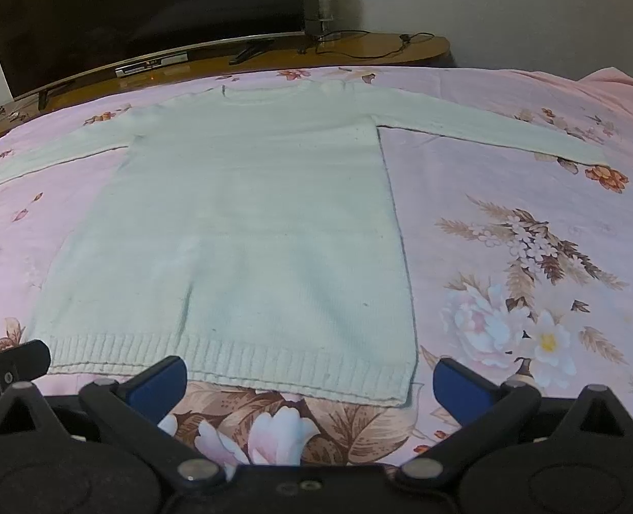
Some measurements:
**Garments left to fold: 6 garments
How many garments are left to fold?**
6 garments.

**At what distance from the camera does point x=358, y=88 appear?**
~0.624 m

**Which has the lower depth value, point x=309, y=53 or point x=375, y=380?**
point x=375, y=380

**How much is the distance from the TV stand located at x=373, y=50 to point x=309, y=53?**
~0.201 m

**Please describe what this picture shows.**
A pale garment is spread out on floral-patterned fabric in front of the jaws of a gripper, with a dark screen on a wooden surface in the background.

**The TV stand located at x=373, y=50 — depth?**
~1.057 m

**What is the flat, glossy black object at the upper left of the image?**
A television or similar screen.

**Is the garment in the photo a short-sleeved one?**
No, the garment has long sleeves.

